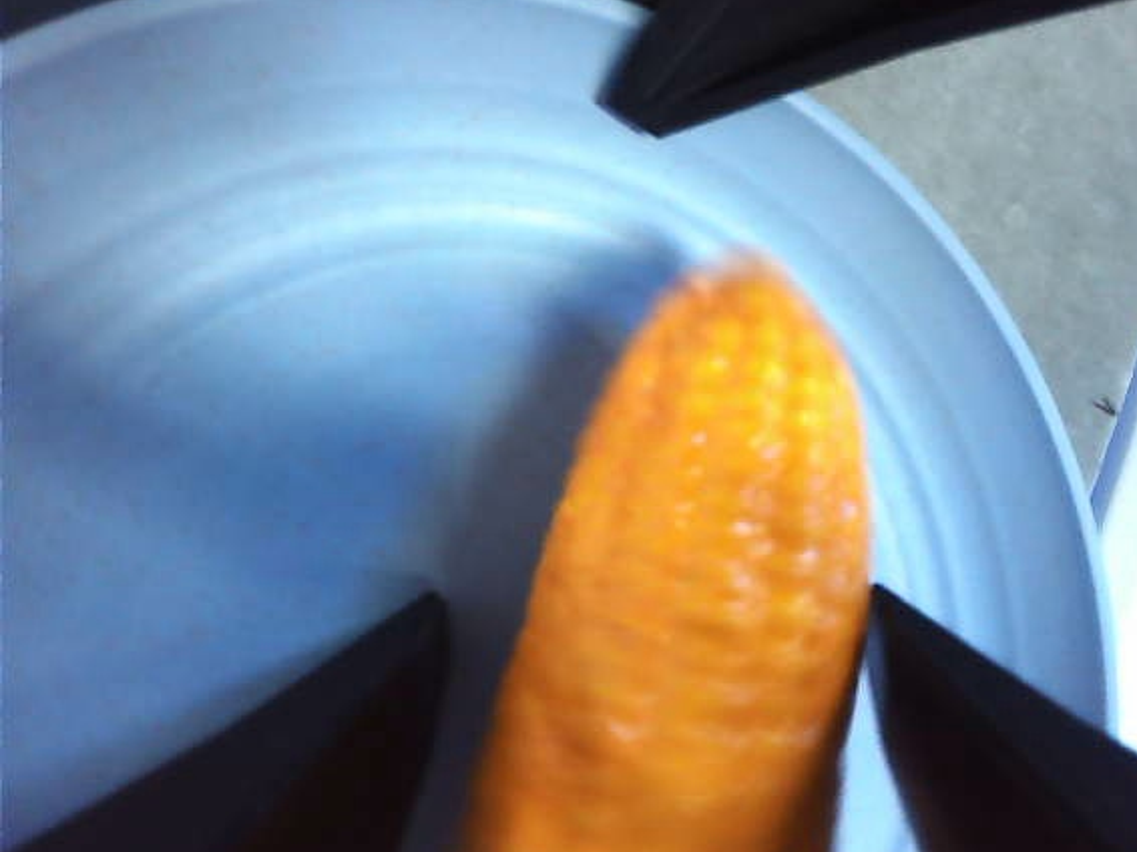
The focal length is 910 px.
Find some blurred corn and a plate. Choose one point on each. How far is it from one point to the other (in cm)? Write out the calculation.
Blurred corn: pixel (694, 577), depth ≈ 10.7 cm
Plate: pixel (244, 314), depth ≈ 12.6 cm
Offset in the image plane ≈ 6.9 cm
Depth offset = 12.6 - 10.7 = 1.9 cm
Straight-line distance = sqrt(offset in the image plane^2 + depth offset^2) = sqrt(6.9^2 + 1.9^2) = 7.2 cm
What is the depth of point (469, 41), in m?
0.12
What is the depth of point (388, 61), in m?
0.12
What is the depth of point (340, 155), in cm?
12.5
